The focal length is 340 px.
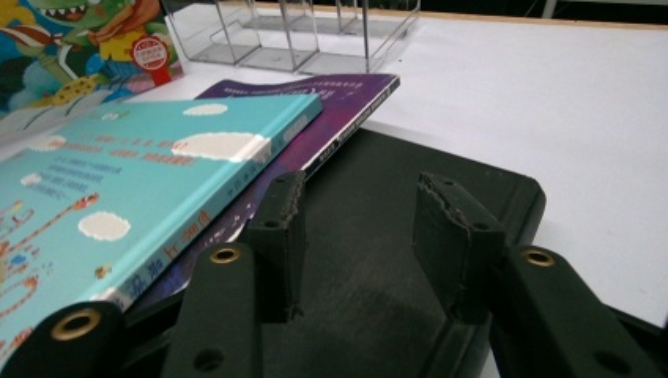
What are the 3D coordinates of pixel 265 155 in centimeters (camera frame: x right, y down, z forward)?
(-3.2, -1.6, 16.3)

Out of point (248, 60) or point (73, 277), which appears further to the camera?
point (248, 60)

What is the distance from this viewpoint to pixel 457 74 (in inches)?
11.95

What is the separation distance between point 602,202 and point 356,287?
154 millimetres

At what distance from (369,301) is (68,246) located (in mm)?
125

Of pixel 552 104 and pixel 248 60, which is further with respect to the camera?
pixel 248 60

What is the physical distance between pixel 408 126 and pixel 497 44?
0.524ft

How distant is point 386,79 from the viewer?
0.206 meters

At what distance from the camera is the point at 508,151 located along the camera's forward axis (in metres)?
0.225

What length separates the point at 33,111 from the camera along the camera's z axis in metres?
0.315

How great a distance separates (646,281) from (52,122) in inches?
17.99

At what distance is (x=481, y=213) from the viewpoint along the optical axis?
78 millimetres

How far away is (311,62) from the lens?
0.352m

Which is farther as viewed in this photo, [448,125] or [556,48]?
[556,48]

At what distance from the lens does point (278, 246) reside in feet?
0.236

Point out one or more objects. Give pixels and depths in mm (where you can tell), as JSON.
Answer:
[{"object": "black notebook", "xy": [378, 237], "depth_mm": 143}, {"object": "organiser", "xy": [301, 32]}, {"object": "sky-blue book", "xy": [118, 180], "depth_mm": 174}]

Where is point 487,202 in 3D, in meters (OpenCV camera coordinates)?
(0.067, 0.006, 0.148)

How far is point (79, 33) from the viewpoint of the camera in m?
0.305
